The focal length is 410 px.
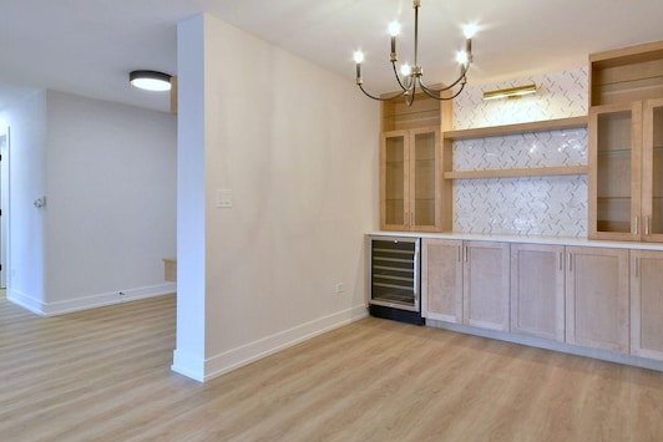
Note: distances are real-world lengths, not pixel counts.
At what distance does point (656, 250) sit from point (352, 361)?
239cm

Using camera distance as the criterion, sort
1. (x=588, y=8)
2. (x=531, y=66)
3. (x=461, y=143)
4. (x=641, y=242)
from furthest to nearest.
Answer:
(x=461, y=143) > (x=531, y=66) > (x=641, y=242) > (x=588, y=8)

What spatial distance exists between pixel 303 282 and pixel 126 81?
287 centimetres

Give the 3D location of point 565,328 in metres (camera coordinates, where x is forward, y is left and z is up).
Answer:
(3.36, -1.92, -0.87)

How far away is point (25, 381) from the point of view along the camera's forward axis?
2923mm

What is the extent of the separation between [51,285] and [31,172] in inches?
53.7

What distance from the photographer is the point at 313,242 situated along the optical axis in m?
3.88

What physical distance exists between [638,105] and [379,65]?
2.17 meters

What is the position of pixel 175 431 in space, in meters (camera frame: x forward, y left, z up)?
(2.28, 0.84, -1.13)

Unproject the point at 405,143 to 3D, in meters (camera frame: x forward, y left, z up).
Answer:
(4.59, -0.84, 0.87)

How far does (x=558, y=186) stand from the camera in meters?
3.92

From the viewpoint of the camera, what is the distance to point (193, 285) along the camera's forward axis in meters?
2.97

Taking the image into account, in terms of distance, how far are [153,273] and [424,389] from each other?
4.21m

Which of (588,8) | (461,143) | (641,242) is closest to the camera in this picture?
(588,8)

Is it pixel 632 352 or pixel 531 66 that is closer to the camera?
pixel 632 352

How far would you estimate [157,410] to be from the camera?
251 centimetres

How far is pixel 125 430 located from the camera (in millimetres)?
2294

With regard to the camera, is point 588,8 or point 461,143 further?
point 461,143

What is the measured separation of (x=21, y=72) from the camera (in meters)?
4.10

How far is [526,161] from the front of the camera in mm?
4106

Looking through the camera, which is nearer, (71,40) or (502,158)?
(71,40)

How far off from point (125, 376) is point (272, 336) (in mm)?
1078

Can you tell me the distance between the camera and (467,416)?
2405 mm
